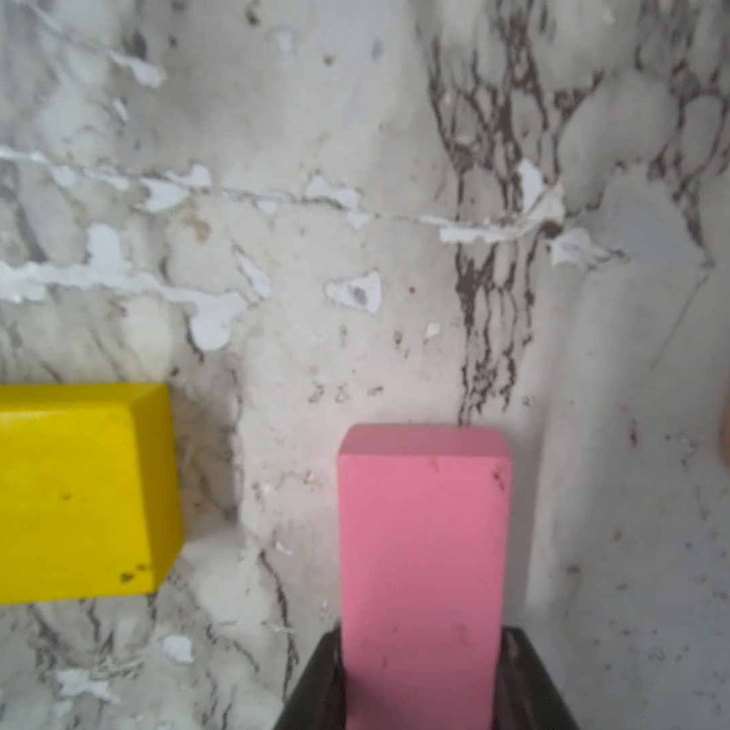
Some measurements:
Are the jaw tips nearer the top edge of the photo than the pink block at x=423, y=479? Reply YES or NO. NO
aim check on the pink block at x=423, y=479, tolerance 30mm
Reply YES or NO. NO
